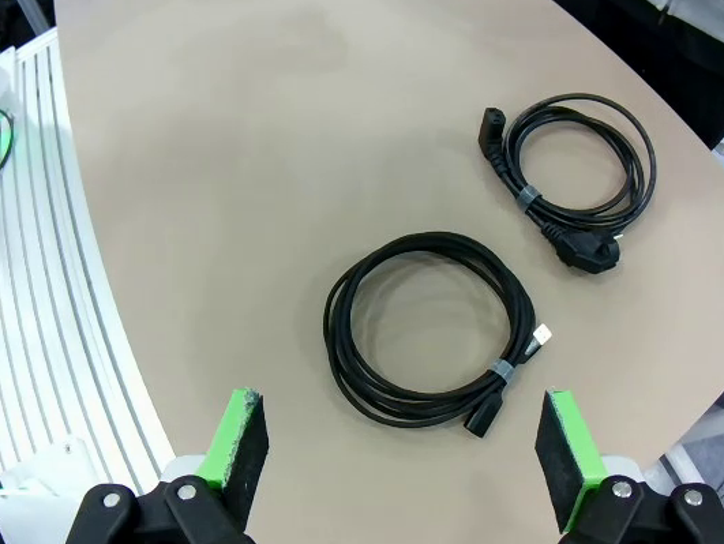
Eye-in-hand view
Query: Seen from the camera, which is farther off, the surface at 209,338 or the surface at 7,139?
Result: The surface at 7,139.
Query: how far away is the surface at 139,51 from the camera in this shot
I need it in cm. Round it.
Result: 52 cm.
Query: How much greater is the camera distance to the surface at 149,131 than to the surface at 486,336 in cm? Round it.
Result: 9 cm.
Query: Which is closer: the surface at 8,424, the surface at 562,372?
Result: The surface at 562,372.
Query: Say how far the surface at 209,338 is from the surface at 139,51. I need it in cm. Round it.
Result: 38 cm.
